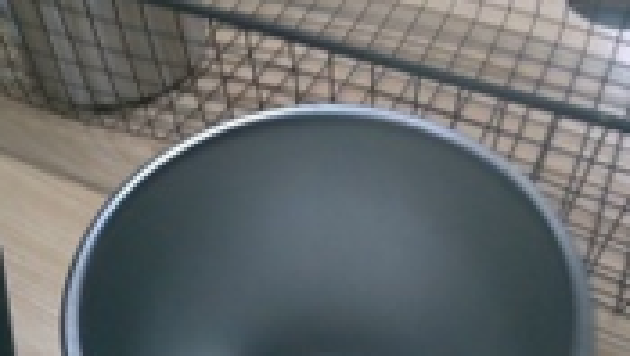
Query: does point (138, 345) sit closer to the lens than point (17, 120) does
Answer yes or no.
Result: Yes
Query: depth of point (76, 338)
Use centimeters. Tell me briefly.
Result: The picture puts point (76, 338) at a depth of 11 centimetres.
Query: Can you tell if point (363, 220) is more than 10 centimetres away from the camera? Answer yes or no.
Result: Yes
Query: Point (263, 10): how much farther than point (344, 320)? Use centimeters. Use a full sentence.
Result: From the camera, point (263, 10) is more distant than point (344, 320) by 19 centimetres.
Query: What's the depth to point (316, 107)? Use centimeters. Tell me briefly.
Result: Along the camera's viewing axis, point (316, 107) is 14 centimetres out.
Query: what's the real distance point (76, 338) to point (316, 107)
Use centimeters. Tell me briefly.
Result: distance from point (76, 338) to point (316, 107) is roughly 7 centimetres
